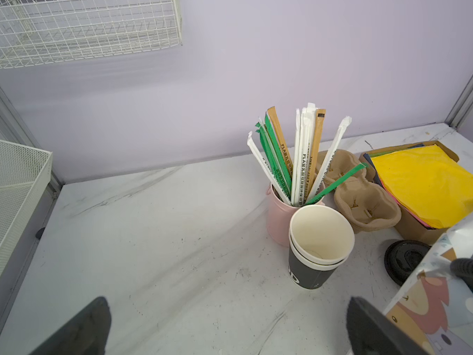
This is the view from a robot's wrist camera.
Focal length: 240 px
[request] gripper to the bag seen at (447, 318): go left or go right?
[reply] right
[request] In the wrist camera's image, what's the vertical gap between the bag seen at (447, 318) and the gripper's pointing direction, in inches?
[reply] 2 inches down
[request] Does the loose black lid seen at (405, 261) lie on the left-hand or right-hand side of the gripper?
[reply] right
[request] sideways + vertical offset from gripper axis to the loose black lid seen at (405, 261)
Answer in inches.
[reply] 12 inches right; 8 inches down
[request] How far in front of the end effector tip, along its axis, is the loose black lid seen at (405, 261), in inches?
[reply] 9 inches
